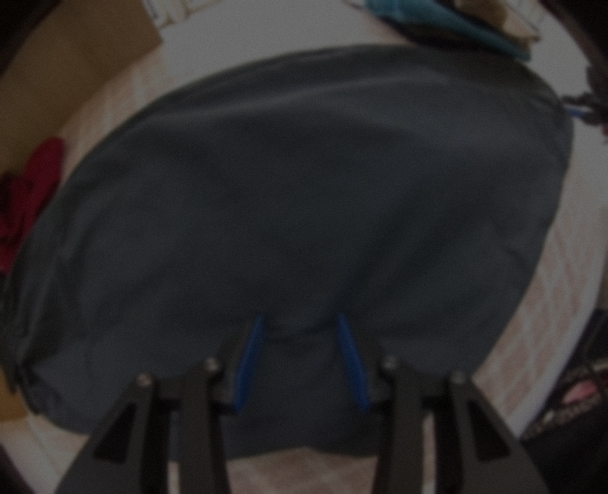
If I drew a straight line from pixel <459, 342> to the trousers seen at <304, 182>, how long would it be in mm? 133
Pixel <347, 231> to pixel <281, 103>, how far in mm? 96
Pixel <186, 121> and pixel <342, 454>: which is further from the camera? pixel <186, 121>
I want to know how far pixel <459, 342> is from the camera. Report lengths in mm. 111
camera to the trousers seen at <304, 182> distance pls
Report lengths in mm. 125
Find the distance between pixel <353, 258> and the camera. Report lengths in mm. 116
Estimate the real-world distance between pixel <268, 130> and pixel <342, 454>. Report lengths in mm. 204
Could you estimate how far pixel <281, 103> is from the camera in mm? 129
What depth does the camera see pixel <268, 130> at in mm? 127
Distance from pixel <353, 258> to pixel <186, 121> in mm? 140
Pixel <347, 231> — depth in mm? 118
